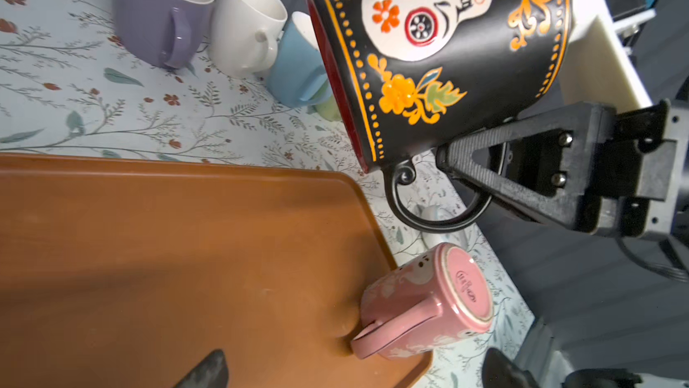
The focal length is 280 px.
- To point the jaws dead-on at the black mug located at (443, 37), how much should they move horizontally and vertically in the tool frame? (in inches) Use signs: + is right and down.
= 1.7, -3.7
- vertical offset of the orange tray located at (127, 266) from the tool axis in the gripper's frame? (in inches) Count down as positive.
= 1.7
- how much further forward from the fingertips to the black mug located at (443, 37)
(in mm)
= 82
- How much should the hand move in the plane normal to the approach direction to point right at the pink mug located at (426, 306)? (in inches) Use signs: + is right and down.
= 2.6, 3.9
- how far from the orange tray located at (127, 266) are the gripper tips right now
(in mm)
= 202
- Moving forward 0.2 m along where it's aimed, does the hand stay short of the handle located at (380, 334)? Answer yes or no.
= no
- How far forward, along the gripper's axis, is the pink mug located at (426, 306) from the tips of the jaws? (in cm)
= 12.3
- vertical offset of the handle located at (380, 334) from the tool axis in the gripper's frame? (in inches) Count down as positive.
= 4.7
